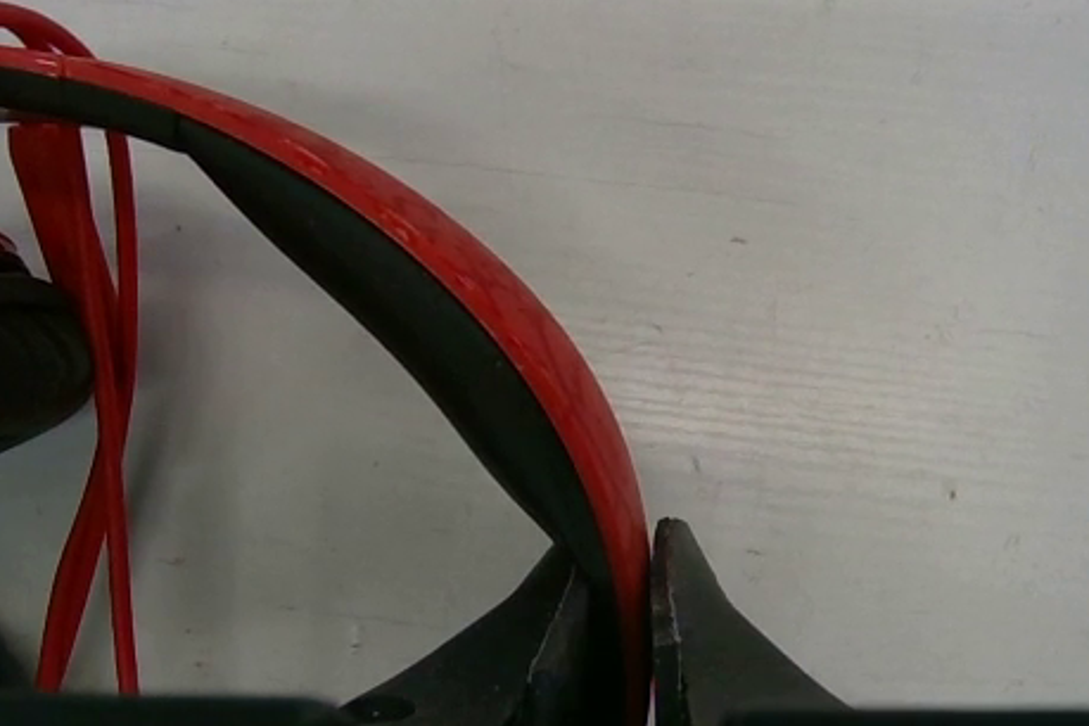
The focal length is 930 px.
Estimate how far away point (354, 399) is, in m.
0.190
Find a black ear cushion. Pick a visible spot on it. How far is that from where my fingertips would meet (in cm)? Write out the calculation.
Where the fingertips would meet: at (630, 544), depth: about 14.9 cm
Black ear cushion: at (17, 373), depth: about 14.2 cm
Forward = object depth - fingertip depth = 14.2 - 14.9 = -0.7 cm
Right of the fingertips: about -9.5 cm
Down from the fingertips: about -2.7 cm
Distance = sqrt(forward^2 + right^2 + down^2) = sqrt((-0.7)^2 + (-9.5)^2 + (-2.7)^2) = 9.9 cm
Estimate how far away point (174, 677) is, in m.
0.186
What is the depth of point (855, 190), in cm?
19.6
